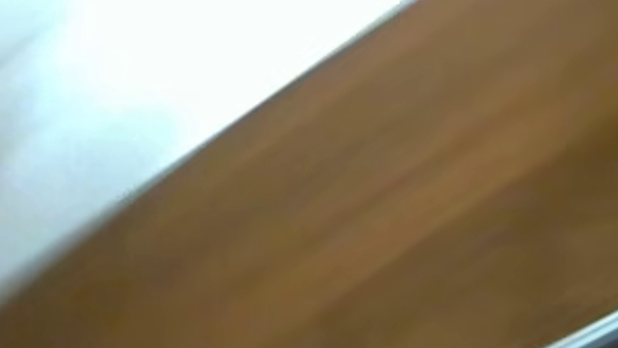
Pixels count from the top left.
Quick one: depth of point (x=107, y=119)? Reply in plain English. In camera coordinates, point (x=107, y=119) has a depth of 46 cm.
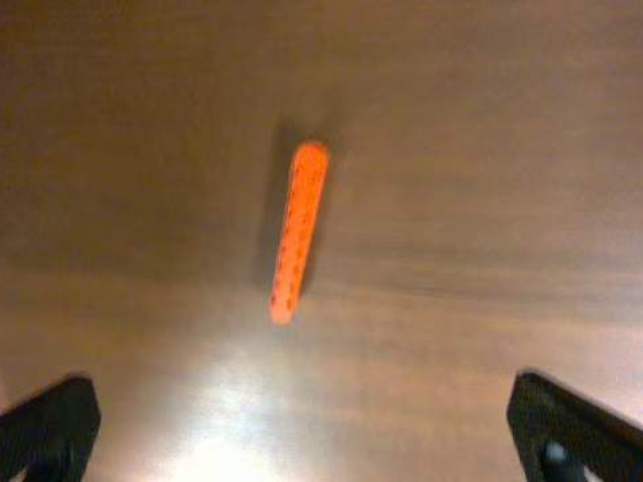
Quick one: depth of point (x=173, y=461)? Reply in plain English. In camera coordinates, point (x=173, y=461) has a depth of 39 cm.
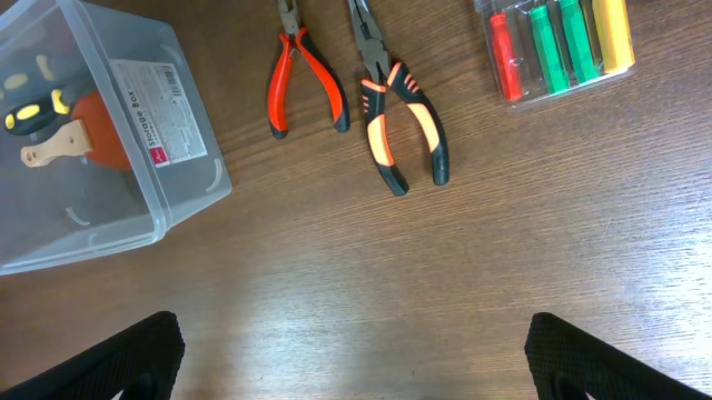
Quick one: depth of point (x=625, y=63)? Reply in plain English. In camera coordinates, point (x=625, y=63) has a depth of 20 cm.
